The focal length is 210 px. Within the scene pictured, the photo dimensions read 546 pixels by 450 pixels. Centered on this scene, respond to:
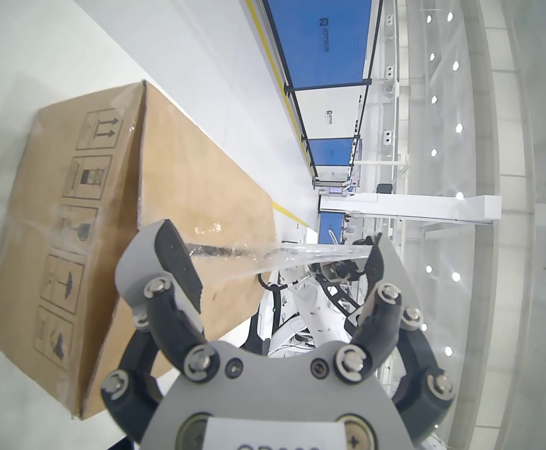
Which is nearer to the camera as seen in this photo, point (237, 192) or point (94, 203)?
point (94, 203)

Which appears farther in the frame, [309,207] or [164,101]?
[309,207]

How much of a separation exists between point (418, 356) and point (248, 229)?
0.25 metres

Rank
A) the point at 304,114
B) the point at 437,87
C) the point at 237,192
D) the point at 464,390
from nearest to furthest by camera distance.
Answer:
1. the point at 237,192
2. the point at 304,114
3. the point at 464,390
4. the point at 437,87

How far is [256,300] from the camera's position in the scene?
1.268 ft

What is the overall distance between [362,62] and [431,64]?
18.446 feet

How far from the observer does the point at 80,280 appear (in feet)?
0.41

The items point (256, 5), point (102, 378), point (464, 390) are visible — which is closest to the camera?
point (102, 378)

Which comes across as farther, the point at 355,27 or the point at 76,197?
the point at 355,27

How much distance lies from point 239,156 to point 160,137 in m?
1.71

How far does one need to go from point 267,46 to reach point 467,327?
700.1cm

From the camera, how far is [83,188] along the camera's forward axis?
0.14 meters

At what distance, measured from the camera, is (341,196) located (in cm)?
675.7

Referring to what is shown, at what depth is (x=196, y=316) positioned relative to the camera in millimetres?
80

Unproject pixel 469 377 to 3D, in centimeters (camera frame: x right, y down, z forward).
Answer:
(468.2, 374.6, 447.8)

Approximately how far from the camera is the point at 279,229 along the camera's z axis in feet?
9.98

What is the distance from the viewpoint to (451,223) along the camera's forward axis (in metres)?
5.58

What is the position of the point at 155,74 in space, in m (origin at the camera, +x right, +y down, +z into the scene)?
(-0.580, -0.716, 0.919)

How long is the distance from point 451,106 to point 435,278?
15.410ft

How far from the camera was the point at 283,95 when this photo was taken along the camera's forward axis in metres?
2.67

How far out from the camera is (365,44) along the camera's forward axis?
198.5cm

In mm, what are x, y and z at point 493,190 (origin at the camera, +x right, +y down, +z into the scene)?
(5234, -852, 4586)

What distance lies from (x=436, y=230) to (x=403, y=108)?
3.83 metres
